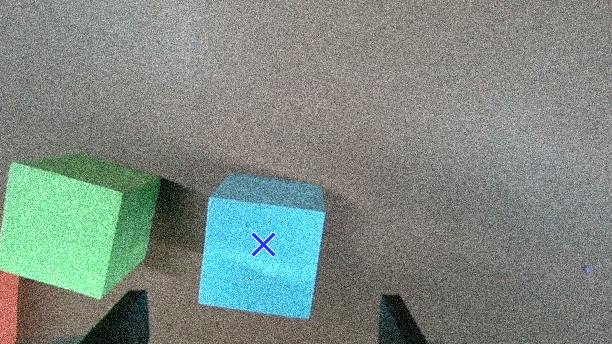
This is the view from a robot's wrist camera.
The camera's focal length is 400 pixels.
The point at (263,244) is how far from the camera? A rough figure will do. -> I'd estimate 200 millimeters.
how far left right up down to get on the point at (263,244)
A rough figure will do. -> Just 3 millimeters to the left and 19 millimeters up.
